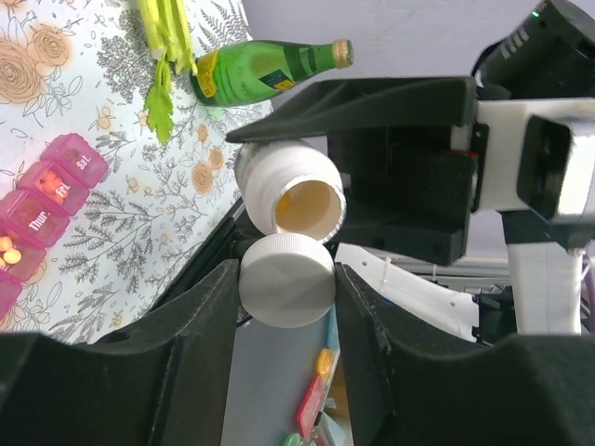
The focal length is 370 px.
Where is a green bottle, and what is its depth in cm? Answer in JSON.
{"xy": [251, 72], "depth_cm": 39.4}
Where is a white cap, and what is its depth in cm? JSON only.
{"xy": [285, 269], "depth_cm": 13.5}
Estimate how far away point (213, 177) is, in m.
0.470
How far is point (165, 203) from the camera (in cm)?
39.6
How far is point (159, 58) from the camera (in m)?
0.357
